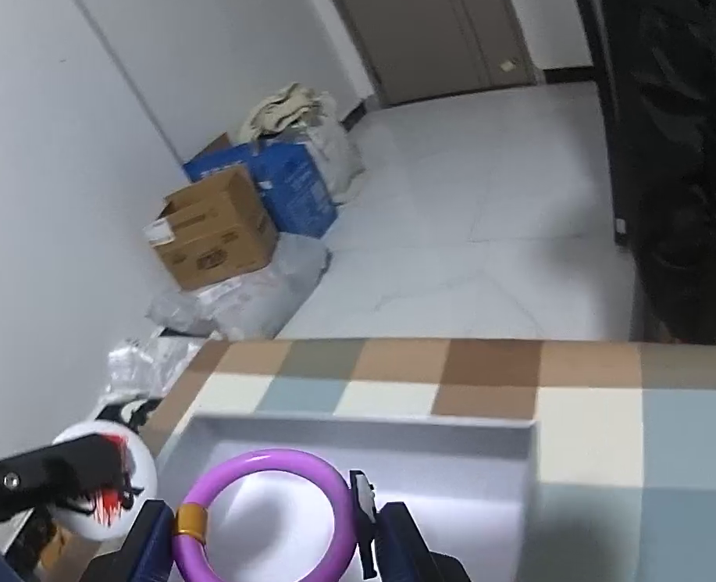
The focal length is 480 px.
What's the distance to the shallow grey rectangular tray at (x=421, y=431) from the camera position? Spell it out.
twenty centimetres
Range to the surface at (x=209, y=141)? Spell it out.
one hundred forty-five centimetres
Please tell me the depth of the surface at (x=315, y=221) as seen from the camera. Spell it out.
one hundred forty-three centimetres
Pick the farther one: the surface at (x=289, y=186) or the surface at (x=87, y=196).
the surface at (x=289, y=186)
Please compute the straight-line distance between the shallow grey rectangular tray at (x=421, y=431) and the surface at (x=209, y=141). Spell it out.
one hundred forty-five centimetres
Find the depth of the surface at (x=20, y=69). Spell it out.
eighty-six centimetres
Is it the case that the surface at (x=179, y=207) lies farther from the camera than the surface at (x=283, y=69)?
nope
